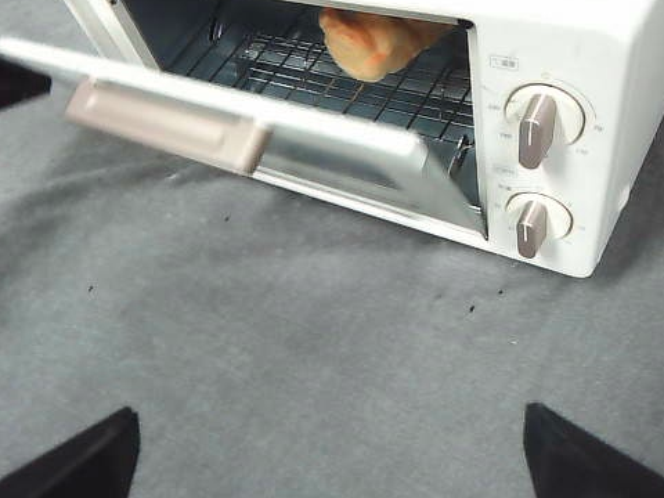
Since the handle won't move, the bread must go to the left in the image to meet it.
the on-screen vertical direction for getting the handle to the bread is up
